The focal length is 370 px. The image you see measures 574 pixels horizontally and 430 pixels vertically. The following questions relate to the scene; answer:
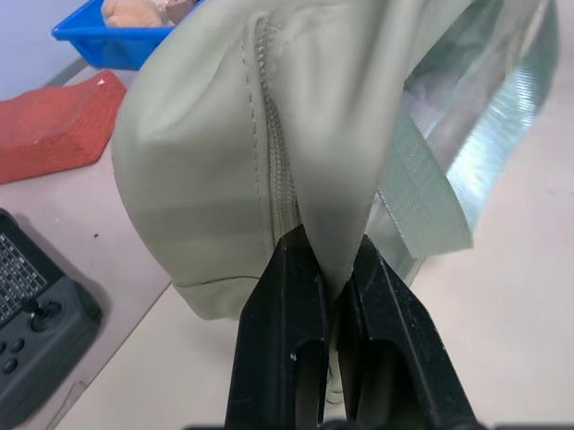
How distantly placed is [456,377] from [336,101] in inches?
2.02

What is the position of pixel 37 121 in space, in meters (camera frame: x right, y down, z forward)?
(-0.260, -0.098, 0.376)

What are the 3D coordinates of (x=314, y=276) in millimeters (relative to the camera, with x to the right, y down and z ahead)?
(5, 12, 68)

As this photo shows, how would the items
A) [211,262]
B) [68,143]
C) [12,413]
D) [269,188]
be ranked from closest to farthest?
[269,188] < [211,262] < [12,413] < [68,143]

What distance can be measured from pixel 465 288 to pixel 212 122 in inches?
6.75

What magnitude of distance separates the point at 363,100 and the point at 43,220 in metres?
0.367

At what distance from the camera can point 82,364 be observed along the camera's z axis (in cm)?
23.3

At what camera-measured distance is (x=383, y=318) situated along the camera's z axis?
6.2 centimetres

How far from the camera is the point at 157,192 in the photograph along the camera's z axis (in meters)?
0.099

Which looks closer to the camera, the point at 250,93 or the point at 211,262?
the point at 250,93

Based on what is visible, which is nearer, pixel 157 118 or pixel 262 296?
pixel 262 296

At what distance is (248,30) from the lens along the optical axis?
0.077 metres

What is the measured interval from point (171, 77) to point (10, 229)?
0.967 feet

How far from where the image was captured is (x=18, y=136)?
0.367 metres

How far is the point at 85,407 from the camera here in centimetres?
21.7

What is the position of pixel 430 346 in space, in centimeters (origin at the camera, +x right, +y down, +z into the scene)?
(2.4, 2.2, 6.0)

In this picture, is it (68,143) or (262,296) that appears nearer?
(262,296)

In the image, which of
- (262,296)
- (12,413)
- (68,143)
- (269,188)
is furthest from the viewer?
(68,143)

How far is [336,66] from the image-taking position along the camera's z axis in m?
0.070

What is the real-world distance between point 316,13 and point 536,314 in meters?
0.183

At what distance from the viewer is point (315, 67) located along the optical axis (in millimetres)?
70

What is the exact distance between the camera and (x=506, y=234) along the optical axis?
0.206 metres

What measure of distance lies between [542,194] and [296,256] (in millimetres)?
207
